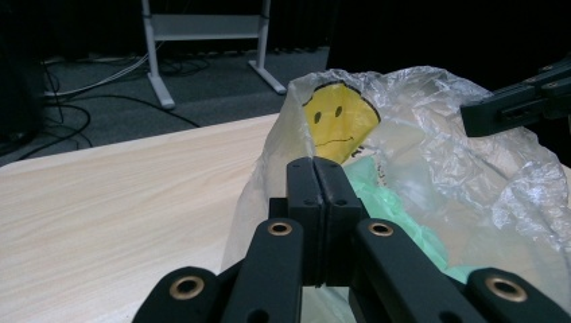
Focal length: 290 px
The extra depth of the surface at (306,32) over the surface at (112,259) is 2344 millimeters.
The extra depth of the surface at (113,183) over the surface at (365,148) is 118 millimeters.
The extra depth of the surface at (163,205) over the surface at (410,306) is 273 millimeters.
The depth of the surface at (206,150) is 405 millimeters.
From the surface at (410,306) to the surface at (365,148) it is 175 millimeters.
